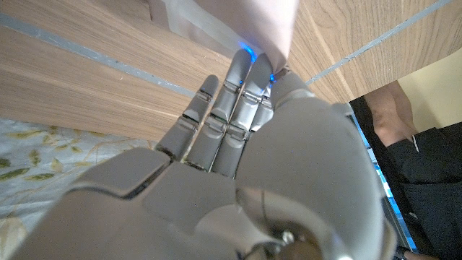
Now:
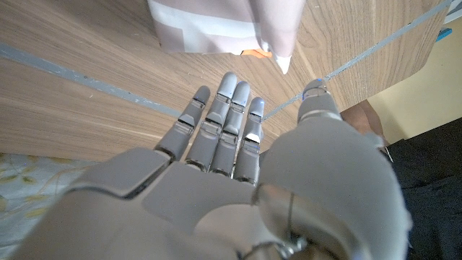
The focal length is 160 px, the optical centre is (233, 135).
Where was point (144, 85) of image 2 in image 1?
[165, 68]
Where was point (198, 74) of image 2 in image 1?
[214, 57]
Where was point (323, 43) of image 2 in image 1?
[342, 23]
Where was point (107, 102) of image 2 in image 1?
[134, 84]
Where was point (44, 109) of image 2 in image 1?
[85, 90]
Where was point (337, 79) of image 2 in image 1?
[358, 60]
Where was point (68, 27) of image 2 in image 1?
[103, 17]
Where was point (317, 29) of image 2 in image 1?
[335, 8]
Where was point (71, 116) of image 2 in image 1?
[106, 96]
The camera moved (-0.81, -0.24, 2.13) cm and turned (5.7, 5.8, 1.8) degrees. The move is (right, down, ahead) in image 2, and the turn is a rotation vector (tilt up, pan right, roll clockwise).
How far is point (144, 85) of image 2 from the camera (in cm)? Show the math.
Same point in image 1: (165, 68)
Lens distortion: small, but non-square pixels can throw off triangulation
Estimated depth ≈ 26.0 cm
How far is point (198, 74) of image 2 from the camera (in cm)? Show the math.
Same point in image 1: (214, 57)
Lens distortion: small, but non-square pixels can throw off triangulation
Estimated depth ≈ 26.6 cm
